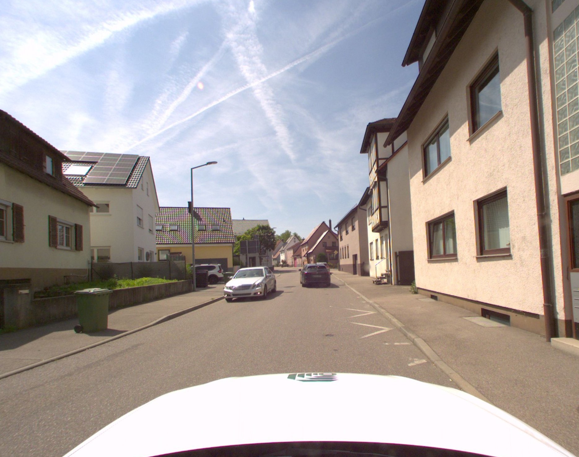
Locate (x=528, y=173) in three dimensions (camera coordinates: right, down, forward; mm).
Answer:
(4142, -938, 5071)

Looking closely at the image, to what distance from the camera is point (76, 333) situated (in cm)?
777

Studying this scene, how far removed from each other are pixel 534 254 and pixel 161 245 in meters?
31.9

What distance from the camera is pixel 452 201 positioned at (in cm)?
812

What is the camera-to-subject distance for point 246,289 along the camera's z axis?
1332cm

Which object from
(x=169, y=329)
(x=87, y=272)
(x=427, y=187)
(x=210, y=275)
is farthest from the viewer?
(x=210, y=275)

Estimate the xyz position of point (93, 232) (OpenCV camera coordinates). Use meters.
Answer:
(-12.28, 0.35, 19.86)

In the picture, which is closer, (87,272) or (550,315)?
(550,315)

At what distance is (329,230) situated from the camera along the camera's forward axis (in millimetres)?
65978

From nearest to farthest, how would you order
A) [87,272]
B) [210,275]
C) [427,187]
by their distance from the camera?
[427,187], [87,272], [210,275]

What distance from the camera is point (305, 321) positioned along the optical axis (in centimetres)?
755

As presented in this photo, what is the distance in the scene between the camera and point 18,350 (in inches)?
247

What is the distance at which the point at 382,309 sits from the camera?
27.3 ft

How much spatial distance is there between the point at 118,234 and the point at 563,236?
21.9m

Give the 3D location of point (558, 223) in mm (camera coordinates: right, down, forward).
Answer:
(4145, -78, 4394)

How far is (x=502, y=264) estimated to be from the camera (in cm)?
582

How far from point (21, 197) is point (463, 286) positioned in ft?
50.2

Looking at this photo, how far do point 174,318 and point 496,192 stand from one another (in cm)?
946

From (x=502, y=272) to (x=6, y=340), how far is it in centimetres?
1117

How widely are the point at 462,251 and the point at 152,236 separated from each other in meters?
24.7

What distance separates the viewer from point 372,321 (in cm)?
716

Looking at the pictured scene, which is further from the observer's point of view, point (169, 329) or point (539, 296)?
point (169, 329)

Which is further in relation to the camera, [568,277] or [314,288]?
[314,288]
